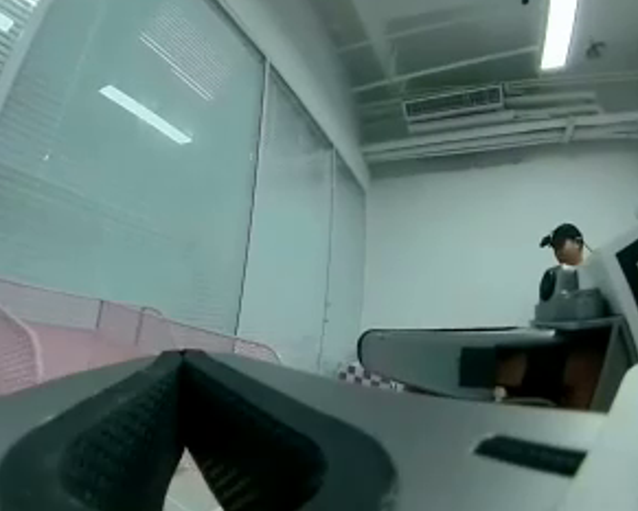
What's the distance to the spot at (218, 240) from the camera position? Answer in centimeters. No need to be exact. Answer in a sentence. The camera is separated from the spot at (218, 240) by 122 cm.
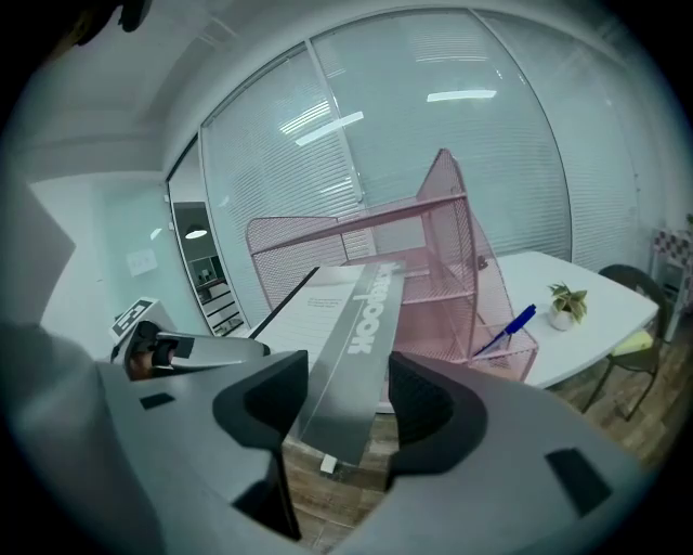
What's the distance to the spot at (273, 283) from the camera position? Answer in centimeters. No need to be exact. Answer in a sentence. The camera is separated from the spot at (273, 283) by 21 cm.
